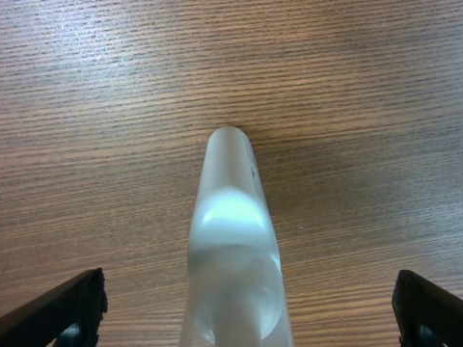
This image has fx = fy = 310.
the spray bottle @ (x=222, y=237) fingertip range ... 0.017 metres
